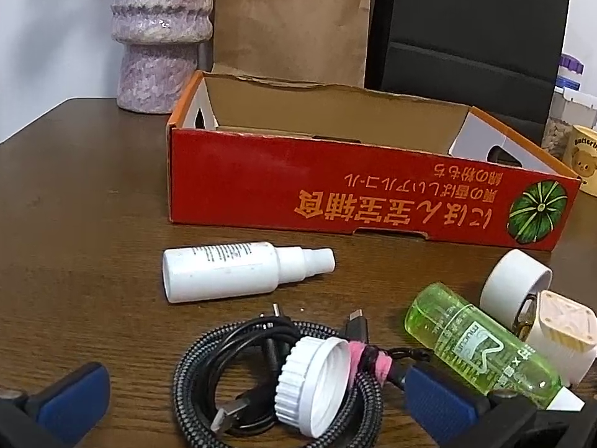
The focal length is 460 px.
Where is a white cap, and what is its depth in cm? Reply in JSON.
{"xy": [314, 376], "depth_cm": 16.6}
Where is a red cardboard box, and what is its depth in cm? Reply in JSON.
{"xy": [276, 156], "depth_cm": 29.6}
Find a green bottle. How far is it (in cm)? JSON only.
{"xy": [483, 352], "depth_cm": 19.6}
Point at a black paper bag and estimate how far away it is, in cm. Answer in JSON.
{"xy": [469, 18], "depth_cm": 49.0}
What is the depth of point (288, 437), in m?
0.18
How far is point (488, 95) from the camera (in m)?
0.54
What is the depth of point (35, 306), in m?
0.23
